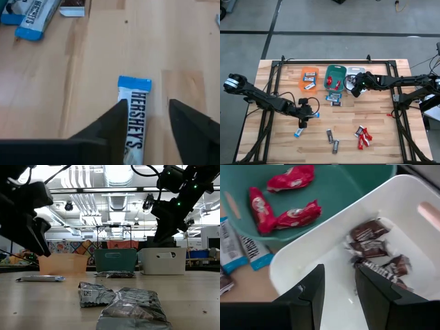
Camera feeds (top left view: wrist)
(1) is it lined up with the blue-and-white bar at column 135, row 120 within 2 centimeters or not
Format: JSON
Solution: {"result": false}
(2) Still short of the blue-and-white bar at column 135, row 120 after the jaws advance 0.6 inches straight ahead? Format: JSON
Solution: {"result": true}
